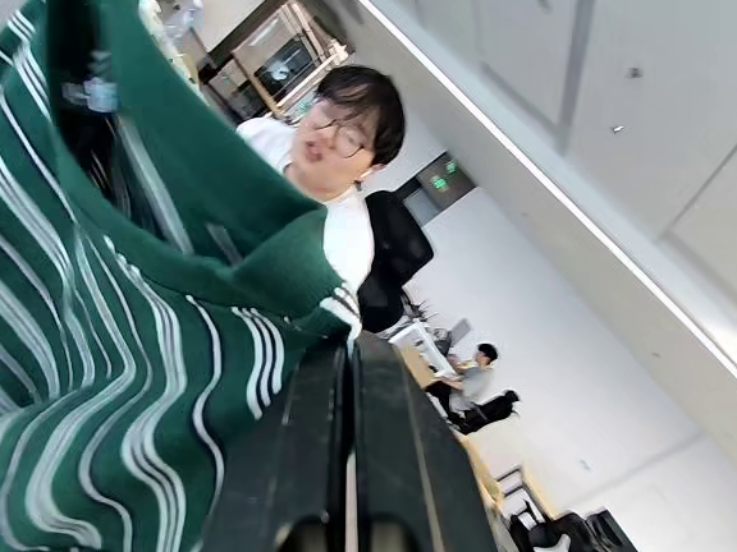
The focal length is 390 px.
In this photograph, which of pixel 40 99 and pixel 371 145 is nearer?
pixel 40 99

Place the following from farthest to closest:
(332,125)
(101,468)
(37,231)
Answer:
(332,125) > (37,231) > (101,468)

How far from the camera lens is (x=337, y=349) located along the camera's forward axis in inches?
3.10

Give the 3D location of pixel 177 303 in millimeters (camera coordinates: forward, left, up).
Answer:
(97, 48, -7)

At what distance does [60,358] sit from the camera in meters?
0.133

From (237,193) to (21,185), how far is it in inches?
3.69

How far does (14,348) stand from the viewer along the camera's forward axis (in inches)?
5.48

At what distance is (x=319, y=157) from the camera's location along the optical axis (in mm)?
886

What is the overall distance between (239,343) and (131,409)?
3.9cm

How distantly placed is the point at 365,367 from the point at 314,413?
1.3 centimetres

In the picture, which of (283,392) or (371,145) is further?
(371,145)

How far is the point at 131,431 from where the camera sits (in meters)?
0.095

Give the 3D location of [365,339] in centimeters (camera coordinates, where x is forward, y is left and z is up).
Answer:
(8.2, 0.1, -1.4)

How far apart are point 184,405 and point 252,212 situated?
0.050 m

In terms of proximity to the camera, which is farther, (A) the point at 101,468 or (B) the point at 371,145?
(B) the point at 371,145

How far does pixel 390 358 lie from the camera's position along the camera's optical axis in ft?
0.251

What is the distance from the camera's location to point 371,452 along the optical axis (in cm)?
5.9

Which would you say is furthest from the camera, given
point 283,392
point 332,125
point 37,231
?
point 332,125

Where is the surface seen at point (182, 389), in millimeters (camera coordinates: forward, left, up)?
(95, 47, -28)

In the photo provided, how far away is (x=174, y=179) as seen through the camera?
0.310ft

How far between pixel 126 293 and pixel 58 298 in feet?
0.162

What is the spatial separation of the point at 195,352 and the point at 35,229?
0.279 feet

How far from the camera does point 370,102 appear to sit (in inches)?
33.79
